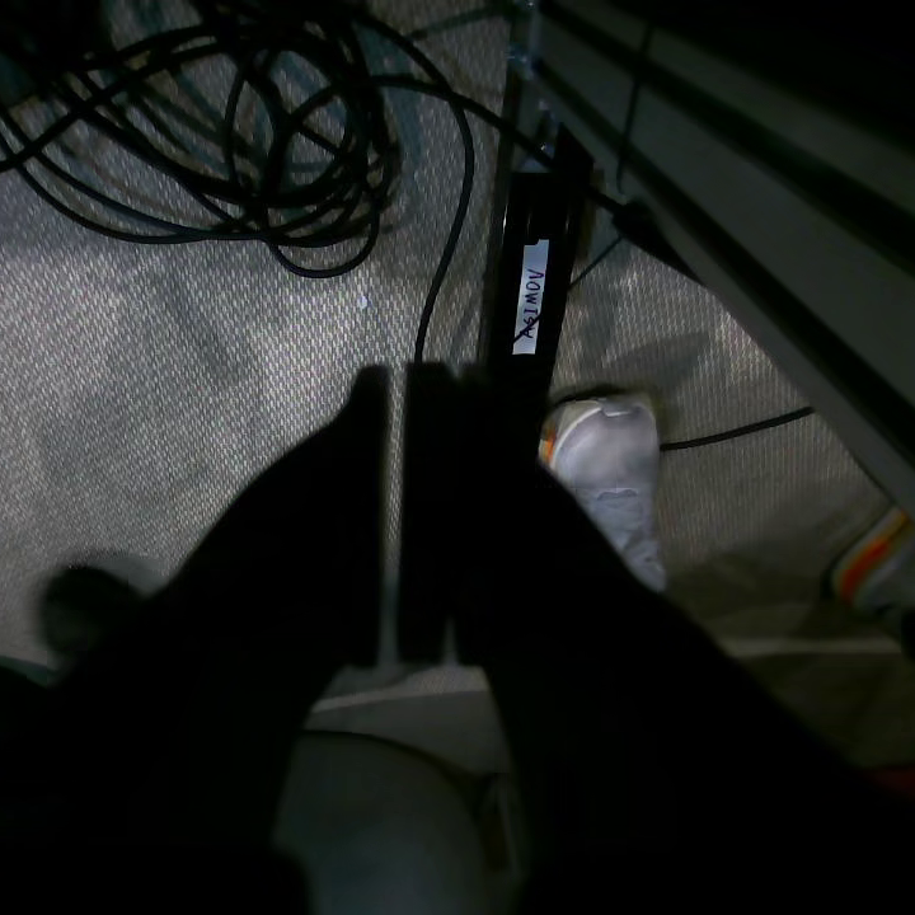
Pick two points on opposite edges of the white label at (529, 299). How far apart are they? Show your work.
Actual span ≈ 10.3 cm
Edges: (523, 354), (537, 241)
Apparent span = √((537 - 523)² + (354 - 241)²) = 114 px
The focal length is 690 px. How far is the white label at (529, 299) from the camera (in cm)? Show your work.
Depth = focal length × actual span / apparent span = 690 × 10.3 / 114 = 62.3 cm
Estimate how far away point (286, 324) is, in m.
0.692
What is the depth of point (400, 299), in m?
0.679
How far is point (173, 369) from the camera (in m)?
0.718
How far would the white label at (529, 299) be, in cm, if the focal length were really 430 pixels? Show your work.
Depth = focal length × actual span / apparent span = 430 × 10.3 / 114 = 38.9 cm
